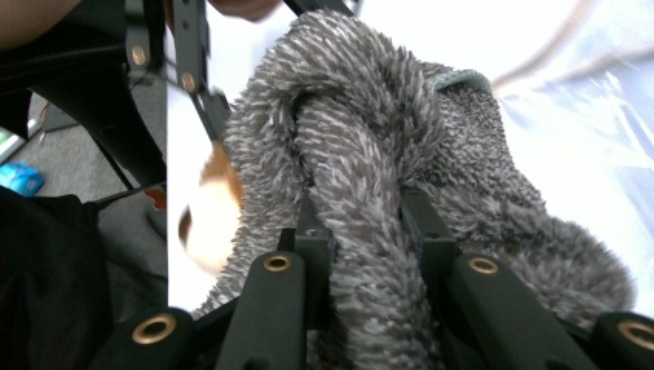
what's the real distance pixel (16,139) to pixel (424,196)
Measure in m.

1.486 metres.

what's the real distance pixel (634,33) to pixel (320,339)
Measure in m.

0.374 metres.

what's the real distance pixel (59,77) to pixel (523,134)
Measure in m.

0.417 metres.

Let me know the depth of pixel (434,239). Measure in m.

0.074 metres.

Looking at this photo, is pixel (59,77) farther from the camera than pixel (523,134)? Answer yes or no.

Yes.

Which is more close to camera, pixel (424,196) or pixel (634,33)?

Pixel (424,196).

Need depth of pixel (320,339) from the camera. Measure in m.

0.076 metres.

